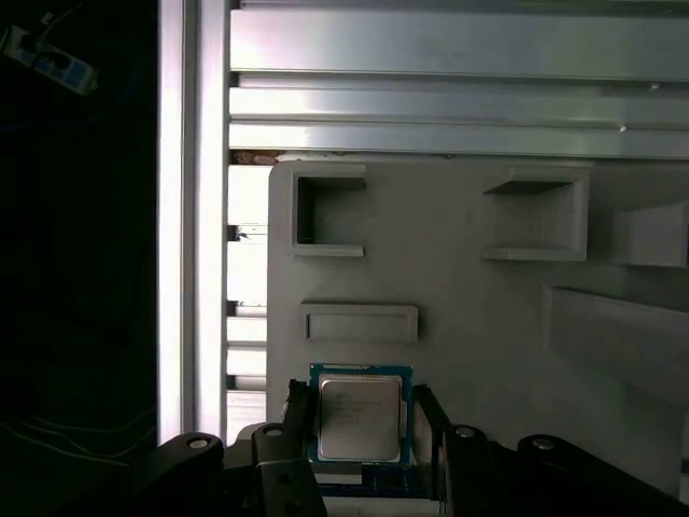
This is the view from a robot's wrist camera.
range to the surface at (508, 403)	0.220 m
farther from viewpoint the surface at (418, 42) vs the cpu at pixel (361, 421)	the surface at (418, 42)
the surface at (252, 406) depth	0.228 m
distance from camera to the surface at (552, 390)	0.219 m
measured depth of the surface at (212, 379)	0.228 m
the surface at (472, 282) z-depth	0.216 m
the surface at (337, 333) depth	0.210 m
